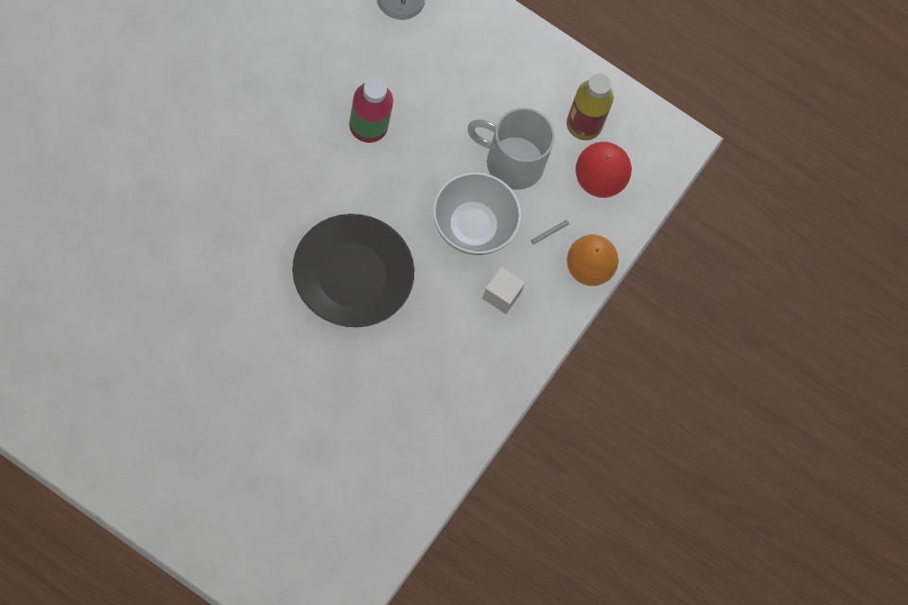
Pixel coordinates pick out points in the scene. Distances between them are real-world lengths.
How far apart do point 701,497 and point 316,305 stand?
1.205 meters

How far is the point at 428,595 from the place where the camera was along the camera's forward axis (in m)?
3.945

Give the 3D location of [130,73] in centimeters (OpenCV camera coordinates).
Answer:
(-43.4, -30.8, 318.0)

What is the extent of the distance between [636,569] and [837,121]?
3.109ft

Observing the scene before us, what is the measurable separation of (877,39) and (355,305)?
1693 millimetres

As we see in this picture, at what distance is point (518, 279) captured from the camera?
10.156 feet

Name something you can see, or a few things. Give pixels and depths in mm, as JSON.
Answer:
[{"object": "mug", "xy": [516, 146], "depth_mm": 3202}, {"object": "bottle", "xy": [371, 111], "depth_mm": 3105}]

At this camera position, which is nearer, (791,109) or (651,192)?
(651,192)

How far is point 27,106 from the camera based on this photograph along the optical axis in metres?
3.146

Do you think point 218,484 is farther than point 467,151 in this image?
No

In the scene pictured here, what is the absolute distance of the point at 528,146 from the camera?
3203mm

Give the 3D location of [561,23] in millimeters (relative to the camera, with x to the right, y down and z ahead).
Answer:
(198, -515, 4360)

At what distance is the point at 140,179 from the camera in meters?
3.127

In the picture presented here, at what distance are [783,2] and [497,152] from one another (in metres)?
1.469

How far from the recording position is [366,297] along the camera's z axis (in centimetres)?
309.9

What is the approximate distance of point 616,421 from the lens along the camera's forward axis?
13.428ft

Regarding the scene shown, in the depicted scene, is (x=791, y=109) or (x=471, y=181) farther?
(x=791, y=109)

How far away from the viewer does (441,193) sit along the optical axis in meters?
3.126
